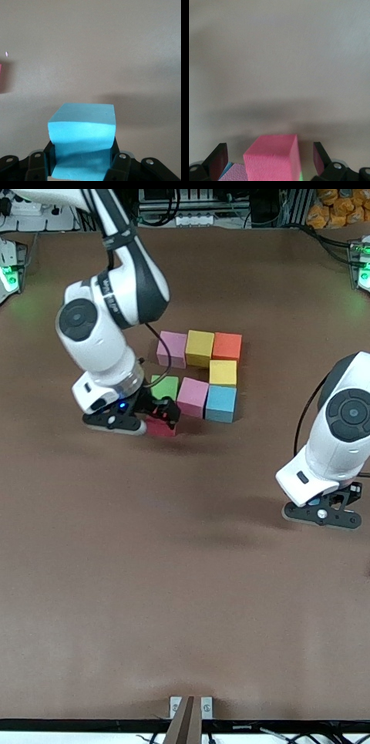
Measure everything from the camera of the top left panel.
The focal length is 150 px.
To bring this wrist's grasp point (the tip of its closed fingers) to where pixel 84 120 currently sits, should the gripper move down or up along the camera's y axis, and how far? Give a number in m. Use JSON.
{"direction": "up", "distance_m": 0.037}

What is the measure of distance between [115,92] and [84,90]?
0.183 feet

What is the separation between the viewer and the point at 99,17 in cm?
25.1

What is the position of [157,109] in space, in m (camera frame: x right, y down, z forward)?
(0.120, 0.033, 0.256)

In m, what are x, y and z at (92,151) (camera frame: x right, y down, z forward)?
(0.002, 0.054, 0.129)

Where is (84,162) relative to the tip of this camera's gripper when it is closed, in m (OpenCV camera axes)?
(0.002, 0.001, -0.032)

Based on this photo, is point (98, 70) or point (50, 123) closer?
point (50, 123)

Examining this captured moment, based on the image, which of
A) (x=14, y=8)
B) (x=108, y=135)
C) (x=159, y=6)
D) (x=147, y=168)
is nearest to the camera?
(x=147, y=168)

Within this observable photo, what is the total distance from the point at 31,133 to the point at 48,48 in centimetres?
16.7

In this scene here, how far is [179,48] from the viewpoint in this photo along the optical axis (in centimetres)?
24.3

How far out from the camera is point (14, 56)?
27.5 cm

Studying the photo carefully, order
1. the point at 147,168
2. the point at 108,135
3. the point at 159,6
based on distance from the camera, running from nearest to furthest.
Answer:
the point at 147,168, the point at 108,135, the point at 159,6

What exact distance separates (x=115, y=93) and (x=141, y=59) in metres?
0.075

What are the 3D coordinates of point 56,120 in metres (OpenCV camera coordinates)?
(-0.029, 0.027, 0.128)

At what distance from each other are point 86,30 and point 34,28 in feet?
0.312

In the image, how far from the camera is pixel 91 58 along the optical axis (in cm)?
26.0

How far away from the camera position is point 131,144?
0.268m

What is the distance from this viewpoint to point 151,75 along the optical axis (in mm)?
252

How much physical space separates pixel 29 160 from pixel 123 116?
0.188 metres

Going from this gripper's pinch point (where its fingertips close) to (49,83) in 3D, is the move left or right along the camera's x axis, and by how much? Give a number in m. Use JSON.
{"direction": "left", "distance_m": 0.068}

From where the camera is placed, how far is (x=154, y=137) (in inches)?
10.31

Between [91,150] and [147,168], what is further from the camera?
[91,150]

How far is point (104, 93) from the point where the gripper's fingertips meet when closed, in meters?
0.120

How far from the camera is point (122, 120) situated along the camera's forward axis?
0.869ft

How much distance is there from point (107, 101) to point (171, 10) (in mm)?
186

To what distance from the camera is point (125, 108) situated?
10.33 inches

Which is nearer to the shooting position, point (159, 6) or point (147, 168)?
point (147, 168)
